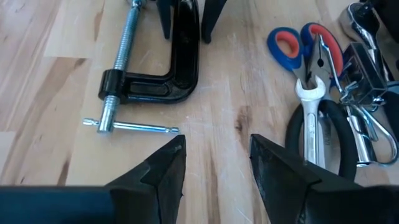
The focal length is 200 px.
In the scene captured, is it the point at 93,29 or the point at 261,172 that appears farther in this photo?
the point at 93,29

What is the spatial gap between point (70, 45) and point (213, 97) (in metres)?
0.149

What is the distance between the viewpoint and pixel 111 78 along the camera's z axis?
6.38 inches

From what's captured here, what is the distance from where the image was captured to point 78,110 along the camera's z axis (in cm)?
17.1

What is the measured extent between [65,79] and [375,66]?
0.958 feet

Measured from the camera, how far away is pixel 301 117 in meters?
0.182

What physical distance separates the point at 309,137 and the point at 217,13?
0.147m

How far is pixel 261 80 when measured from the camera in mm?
209

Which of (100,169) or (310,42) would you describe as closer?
(100,169)

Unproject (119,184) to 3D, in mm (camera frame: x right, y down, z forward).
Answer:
(-23, 21, 59)

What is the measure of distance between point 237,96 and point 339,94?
0.326 feet

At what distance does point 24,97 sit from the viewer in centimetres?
16.9

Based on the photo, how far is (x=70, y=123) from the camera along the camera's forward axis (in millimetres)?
166

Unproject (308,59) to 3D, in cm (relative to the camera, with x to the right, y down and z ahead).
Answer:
(11.5, -5.4, 21.1)

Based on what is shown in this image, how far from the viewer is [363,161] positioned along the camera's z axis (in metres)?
0.166

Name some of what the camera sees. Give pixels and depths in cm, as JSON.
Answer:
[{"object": "wrench", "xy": [309, 118], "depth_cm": 17.7}]

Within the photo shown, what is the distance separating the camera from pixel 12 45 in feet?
0.615

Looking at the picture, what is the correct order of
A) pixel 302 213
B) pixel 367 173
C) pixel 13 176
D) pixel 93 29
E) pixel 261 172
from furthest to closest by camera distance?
1. pixel 93 29
2. pixel 367 173
3. pixel 13 176
4. pixel 261 172
5. pixel 302 213
